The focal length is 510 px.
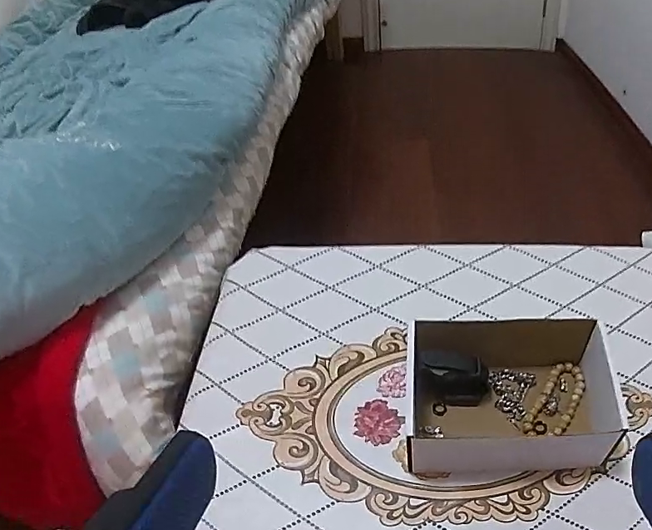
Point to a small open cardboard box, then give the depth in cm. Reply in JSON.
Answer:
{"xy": [511, 448], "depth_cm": 36.6}

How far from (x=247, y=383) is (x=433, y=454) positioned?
21.0cm

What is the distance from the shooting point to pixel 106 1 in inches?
53.24

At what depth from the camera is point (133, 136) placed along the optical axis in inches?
24.03

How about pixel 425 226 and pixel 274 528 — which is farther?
pixel 425 226

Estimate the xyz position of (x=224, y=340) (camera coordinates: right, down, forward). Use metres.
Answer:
(-0.113, 0.081, 0.551)

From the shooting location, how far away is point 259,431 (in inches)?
18.36

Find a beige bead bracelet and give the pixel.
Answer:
(553, 398)

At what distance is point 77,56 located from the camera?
3.889 ft

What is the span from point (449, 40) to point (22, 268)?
224.6 centimetres

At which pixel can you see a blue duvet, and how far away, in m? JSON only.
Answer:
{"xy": [43, 162], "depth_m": 0.551}

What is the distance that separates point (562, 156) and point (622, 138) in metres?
0.297

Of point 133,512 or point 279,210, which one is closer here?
point 133,512

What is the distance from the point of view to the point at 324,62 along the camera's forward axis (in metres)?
2.241

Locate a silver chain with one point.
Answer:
(507, 386)

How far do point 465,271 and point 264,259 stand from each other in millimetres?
248

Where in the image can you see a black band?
[453,369]

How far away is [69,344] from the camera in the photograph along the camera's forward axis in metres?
0.496

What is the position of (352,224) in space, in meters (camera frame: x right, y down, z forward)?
(0.069, -0.109, 1.369)

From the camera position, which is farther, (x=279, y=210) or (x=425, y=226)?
(x=279, y=210)

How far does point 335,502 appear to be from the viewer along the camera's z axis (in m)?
0.404

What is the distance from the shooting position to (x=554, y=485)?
1.249ft
